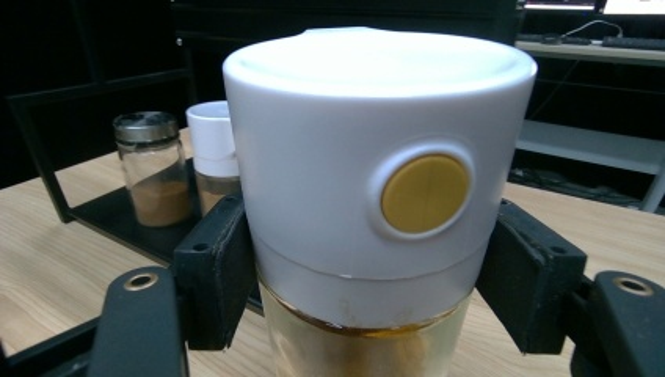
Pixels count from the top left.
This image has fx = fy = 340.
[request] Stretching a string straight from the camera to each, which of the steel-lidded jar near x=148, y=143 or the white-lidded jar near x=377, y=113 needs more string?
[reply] the steel-lidded jar
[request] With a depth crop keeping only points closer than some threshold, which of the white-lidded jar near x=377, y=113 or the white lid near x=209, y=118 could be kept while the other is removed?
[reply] the white-lidded jar
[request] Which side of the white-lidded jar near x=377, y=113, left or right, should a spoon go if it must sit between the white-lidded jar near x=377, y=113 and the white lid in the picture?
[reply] left
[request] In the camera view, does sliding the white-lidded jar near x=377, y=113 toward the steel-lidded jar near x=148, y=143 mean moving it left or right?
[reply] left
